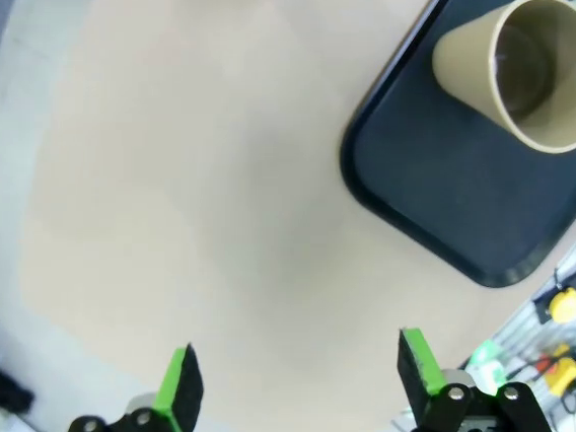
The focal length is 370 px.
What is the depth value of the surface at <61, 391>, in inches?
About 78.6 in from the camera.

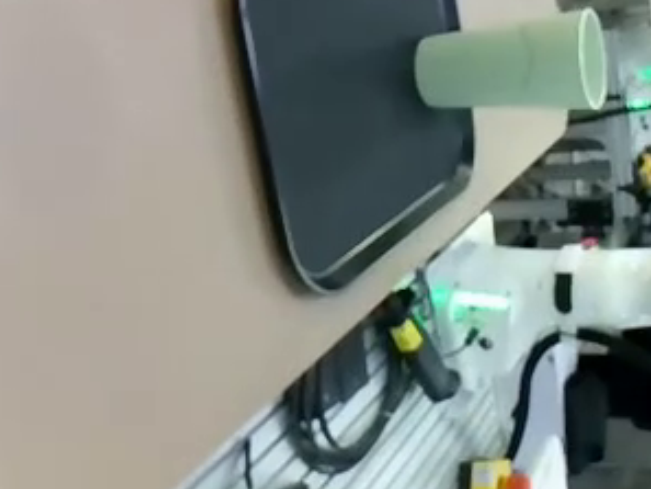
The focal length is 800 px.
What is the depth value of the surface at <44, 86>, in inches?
About 14.8 in from the camera.

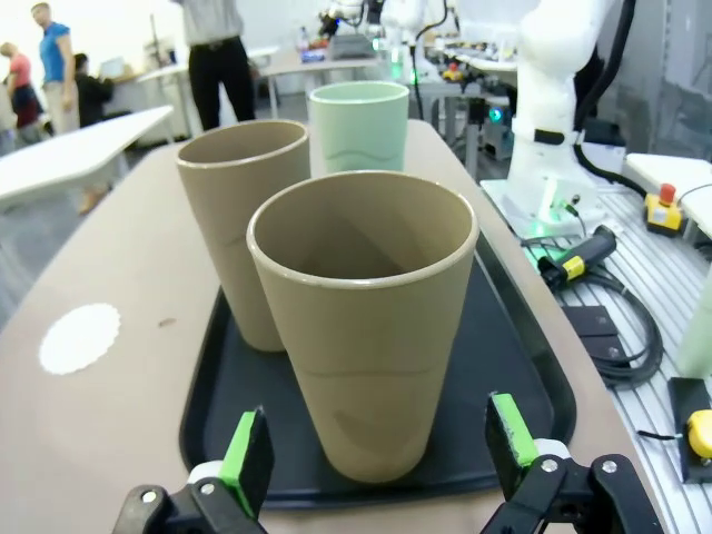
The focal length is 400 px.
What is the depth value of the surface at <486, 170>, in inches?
About 100.8 in from the camera.

